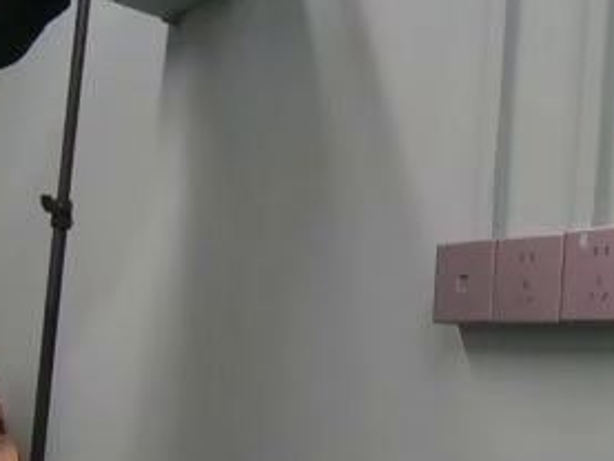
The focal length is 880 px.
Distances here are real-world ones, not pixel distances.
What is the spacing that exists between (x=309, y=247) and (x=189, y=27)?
0.556m

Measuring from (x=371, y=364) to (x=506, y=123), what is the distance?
331 mm

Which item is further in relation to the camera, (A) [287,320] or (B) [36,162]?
(B) [36,162]

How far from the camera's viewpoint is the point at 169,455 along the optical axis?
143.3 centimetres

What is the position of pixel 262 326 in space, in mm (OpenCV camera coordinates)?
(-62, 140, 1265)

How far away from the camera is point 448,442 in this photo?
933 millimetres

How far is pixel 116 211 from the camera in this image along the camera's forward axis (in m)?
1.715

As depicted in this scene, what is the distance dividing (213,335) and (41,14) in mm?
504

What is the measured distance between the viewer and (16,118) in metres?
2.298

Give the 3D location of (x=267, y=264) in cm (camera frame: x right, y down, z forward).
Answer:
(-5.5, 5.2, 127.8)

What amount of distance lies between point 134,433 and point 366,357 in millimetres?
637

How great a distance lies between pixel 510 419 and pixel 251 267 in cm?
54.6

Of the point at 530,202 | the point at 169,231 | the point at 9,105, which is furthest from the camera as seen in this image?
the point at 9,105

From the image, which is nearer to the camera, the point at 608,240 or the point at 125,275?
the point at 608,240

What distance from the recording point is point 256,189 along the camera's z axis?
1.330 metres

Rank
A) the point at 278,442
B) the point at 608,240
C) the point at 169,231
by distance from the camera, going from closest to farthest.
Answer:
1. the point at 608,240
2. the point at 278,442
3. the point at 169,231

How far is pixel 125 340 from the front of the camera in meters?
1.619

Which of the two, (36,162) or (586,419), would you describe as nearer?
(586,419)

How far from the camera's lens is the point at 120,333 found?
1.639 m

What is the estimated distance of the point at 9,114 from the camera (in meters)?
2.332

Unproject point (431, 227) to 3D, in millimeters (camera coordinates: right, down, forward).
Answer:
(144, -3, 1010)

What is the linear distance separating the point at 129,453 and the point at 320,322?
1.904 ft

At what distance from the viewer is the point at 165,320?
1502mm
